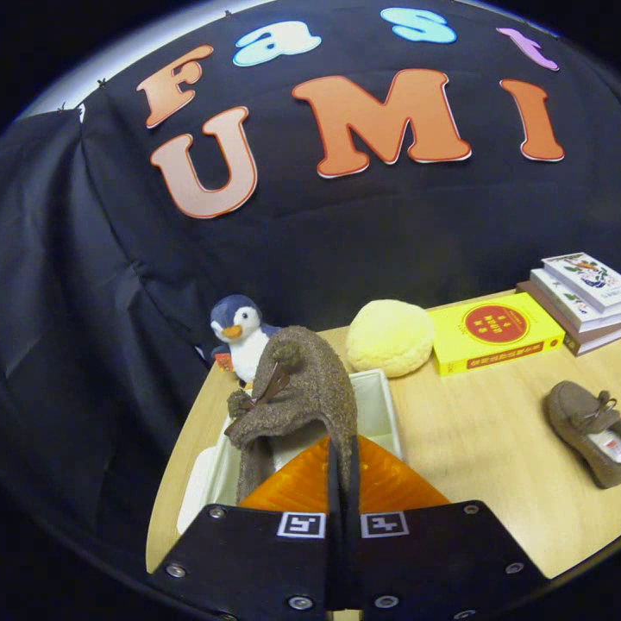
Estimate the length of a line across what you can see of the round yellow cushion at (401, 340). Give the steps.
Physical size ≈ 15.2 cm
Edges: (349, 329), (431, 347)
Size in the image = √((431 - 349)² + (347 - 329)²) = 84 px
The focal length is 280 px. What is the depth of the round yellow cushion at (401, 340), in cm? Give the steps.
Depth = focal length × physical size / size in the image = 280 × 15.2 / 84 = 50.7 cm
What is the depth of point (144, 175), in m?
0.57
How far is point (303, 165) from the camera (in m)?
0.56
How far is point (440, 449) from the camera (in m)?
0.36
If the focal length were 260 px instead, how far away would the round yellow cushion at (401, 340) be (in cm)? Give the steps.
Depth = focal length × physical size / size in the image = 260 × 15.2 / 84 = 47.0 cm
